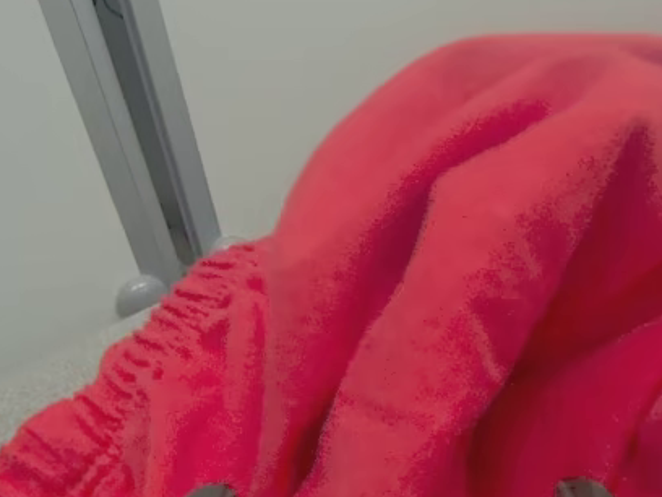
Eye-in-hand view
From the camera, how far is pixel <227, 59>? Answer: 59.9 centimeters.
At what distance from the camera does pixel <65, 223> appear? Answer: 58.0 centimeters.
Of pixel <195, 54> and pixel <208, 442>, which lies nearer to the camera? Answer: Pixel <208, 442>.
